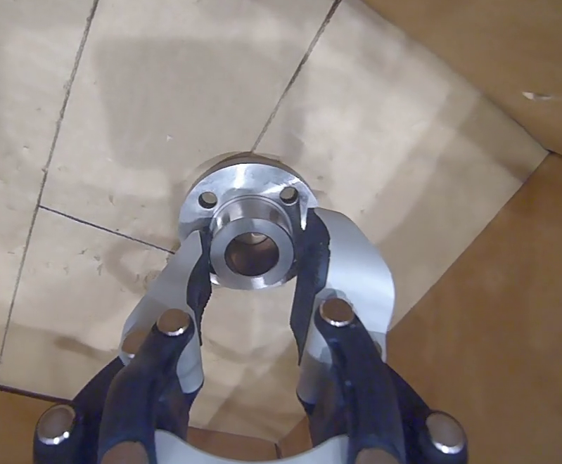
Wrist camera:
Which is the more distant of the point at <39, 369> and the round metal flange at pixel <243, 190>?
The point at <39, 369>
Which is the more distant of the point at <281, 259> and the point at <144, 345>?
The point at <281, 259>
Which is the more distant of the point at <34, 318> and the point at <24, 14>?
The point at <34, 318>
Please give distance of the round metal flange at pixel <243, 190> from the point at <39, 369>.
13.6 cm
